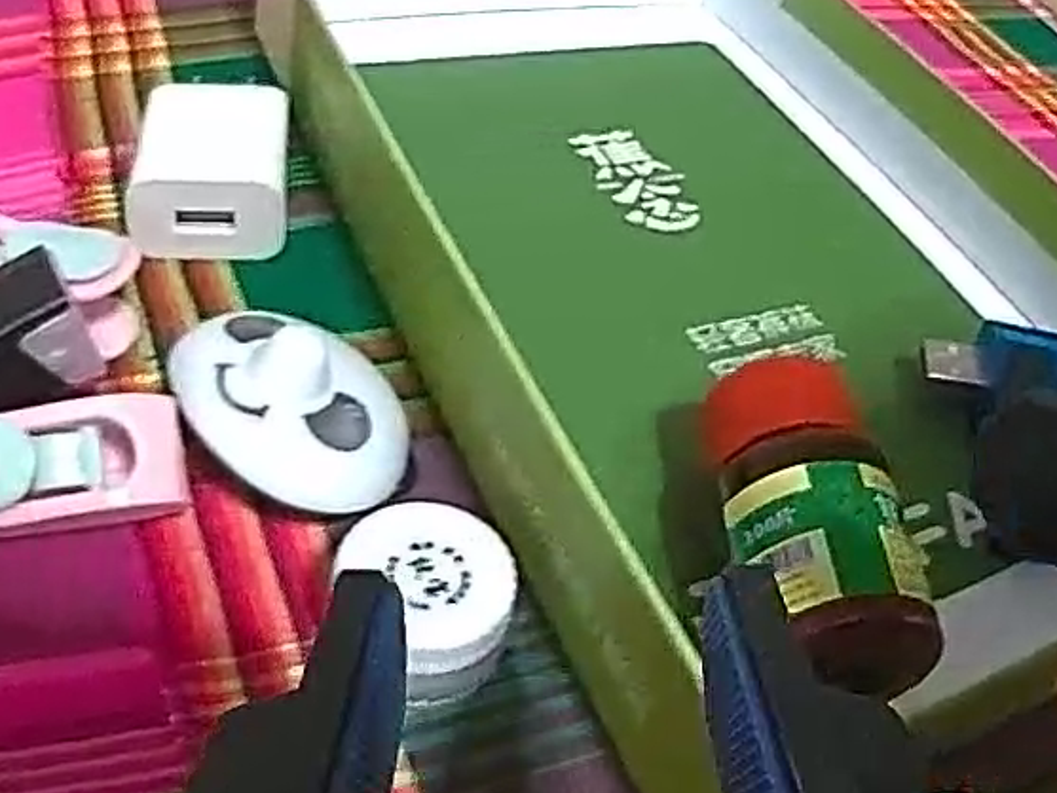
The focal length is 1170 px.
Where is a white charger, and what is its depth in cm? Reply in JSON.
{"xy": [211, 171], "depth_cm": 23.0}
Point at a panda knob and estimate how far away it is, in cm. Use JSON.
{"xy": [293, 418], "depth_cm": 18.3}
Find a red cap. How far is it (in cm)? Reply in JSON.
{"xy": [778, 405], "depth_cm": 19.0}
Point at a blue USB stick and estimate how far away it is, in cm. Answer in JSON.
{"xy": [1014, 355], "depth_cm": 22.9}
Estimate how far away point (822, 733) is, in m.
0.09
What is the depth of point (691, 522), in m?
0.20
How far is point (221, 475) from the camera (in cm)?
19.7
